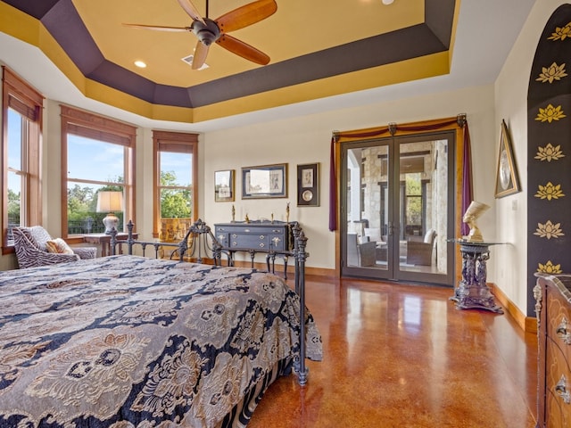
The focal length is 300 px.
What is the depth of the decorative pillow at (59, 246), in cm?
399.6
